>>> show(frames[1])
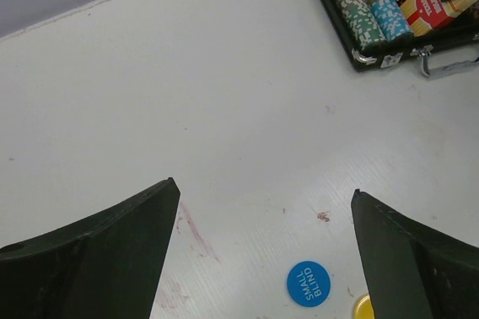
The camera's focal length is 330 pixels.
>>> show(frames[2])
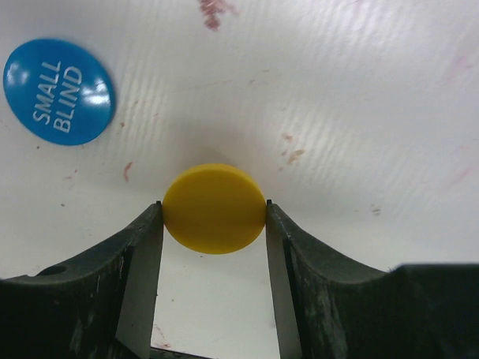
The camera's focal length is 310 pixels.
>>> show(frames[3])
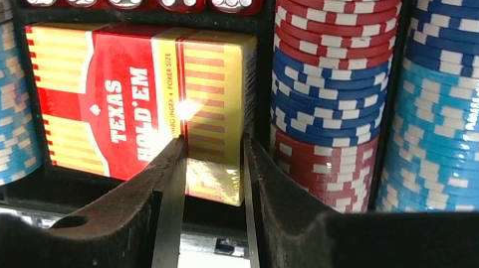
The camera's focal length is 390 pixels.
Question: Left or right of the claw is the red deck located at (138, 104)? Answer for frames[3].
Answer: Left

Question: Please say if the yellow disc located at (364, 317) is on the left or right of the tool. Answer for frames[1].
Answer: Right

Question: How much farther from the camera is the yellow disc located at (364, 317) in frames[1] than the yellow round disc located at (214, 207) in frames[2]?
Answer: 219 millimetres

